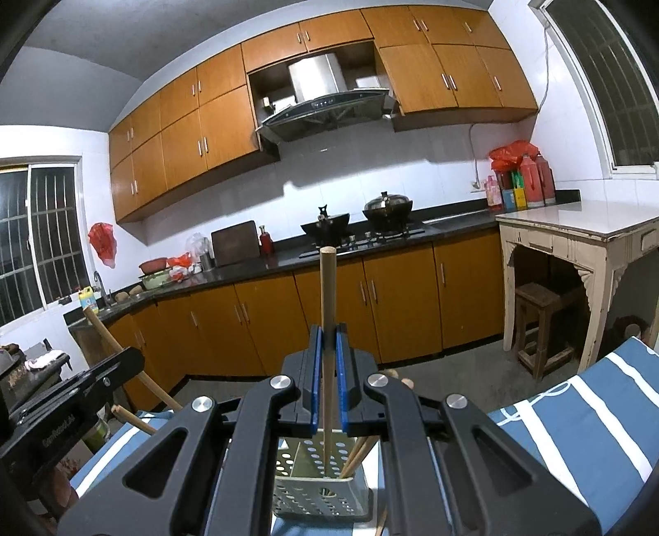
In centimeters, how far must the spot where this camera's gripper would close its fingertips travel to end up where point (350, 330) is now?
131.9

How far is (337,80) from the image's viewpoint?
132.3cm

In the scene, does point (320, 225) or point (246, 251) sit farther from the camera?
point (246, 251)

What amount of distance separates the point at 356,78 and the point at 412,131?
2.027ft

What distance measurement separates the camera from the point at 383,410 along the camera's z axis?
7.0cm

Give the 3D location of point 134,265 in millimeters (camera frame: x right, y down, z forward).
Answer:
(-1902, -22, 1943)

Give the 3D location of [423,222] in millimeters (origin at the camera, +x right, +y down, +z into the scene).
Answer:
(661, -315, 1677)

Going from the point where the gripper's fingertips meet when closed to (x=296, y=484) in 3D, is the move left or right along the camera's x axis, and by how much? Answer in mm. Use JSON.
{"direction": "left", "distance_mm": 30}

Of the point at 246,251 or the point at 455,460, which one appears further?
the point at 246,251

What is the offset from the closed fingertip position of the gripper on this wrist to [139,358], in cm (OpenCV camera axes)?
(-13.1, 2.6, 0.1)

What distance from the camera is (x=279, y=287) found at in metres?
1.393

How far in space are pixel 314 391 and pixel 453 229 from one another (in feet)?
4.443

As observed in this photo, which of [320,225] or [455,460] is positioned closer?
[455,460]

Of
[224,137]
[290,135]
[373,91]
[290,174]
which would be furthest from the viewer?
[290,174]

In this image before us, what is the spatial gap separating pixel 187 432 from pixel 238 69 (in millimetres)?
2010

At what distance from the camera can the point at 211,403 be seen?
64 mm

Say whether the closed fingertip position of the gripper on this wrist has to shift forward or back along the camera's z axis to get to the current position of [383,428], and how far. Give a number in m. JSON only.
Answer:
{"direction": "back", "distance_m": 0.063}

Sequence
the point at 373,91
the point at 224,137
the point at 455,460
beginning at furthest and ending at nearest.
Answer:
1. the point at 224,137
2. the point at 373,91
3. the point at 455,460

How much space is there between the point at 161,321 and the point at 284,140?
1.642m

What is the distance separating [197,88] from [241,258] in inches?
56.13

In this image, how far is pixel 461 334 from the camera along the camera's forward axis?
1332mm

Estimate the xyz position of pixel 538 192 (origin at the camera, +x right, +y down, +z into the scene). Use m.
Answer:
(1.401, -0.502, 1.209)

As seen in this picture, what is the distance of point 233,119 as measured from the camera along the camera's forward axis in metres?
1.403

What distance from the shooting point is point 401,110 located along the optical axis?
4.179 feet

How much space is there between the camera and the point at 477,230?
46.10 inches

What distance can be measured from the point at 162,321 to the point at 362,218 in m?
1.697

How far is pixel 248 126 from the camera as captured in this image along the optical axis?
1405mm
